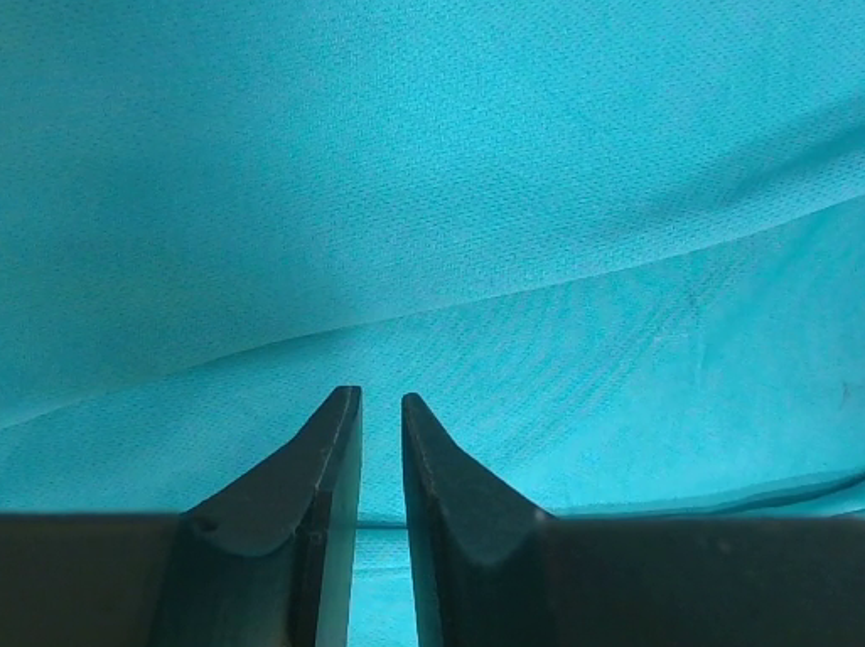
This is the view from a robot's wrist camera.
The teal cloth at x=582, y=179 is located 7.7 centimeters from the end effector's fingertips.
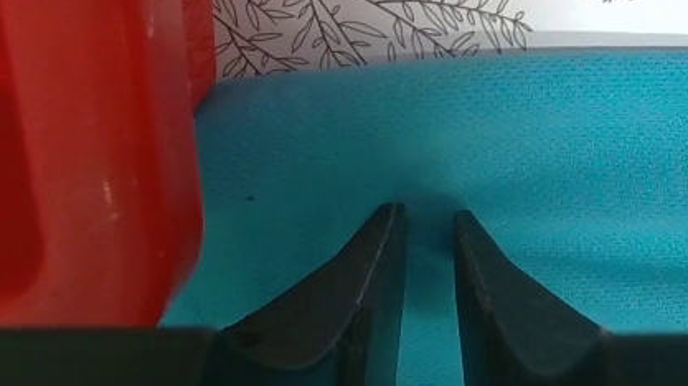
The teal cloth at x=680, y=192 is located 5.9 centimeters from the end effector's fingertips.
